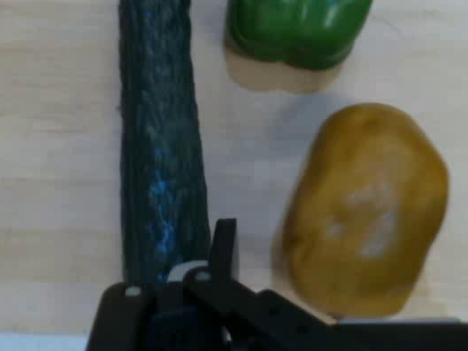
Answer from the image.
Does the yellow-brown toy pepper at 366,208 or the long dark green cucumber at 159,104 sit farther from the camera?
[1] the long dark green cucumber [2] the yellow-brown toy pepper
[1]

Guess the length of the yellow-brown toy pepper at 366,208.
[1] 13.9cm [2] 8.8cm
[2]

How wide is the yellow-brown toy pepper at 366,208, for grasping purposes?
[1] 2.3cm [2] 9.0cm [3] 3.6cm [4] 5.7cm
[4]

